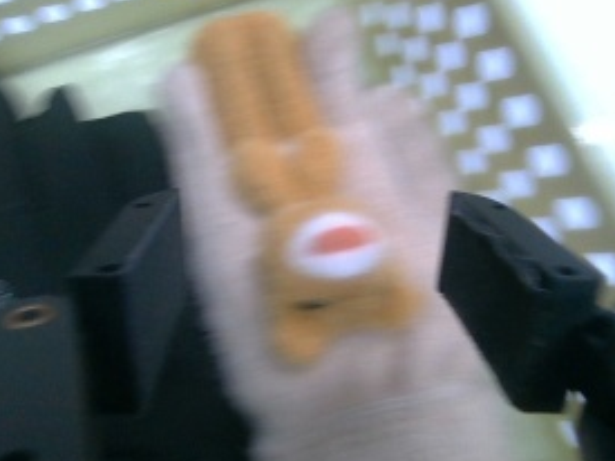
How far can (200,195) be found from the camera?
16.1cm

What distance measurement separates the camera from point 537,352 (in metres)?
0.078

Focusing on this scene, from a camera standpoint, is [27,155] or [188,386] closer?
[188,386]

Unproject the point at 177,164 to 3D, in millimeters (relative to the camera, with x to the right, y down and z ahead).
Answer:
(-46, -23, 169)

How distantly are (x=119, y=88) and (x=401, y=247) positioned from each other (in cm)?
13.2

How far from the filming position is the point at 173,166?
169 millimetres

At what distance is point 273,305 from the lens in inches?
5.70

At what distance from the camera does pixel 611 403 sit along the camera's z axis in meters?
0.069

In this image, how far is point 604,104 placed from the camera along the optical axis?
21.1 centimetres

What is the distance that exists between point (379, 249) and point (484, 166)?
0.044 m

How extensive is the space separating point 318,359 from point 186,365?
39 mm

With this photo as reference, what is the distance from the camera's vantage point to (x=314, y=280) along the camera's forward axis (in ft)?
0.459

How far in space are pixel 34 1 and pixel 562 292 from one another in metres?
0.198

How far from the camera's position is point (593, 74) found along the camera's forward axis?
21.5cm

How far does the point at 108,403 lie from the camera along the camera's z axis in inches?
3.09

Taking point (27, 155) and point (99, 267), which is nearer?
point (99, 267)

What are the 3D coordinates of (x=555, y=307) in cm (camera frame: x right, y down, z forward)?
(3.8, 1.2, 7.5)

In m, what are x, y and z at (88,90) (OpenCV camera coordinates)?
(-0.090, -0.057, 0.195)

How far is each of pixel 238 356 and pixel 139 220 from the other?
0.066 meters

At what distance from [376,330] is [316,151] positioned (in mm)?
60

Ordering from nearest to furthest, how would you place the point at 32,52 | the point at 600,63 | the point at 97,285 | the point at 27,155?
the point at 97,285 < the point at 27,155 < the point at 32,52 < the point at 600,63

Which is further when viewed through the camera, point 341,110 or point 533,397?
point 341,110

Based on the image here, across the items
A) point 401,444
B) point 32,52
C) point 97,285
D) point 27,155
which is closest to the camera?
point 97,285
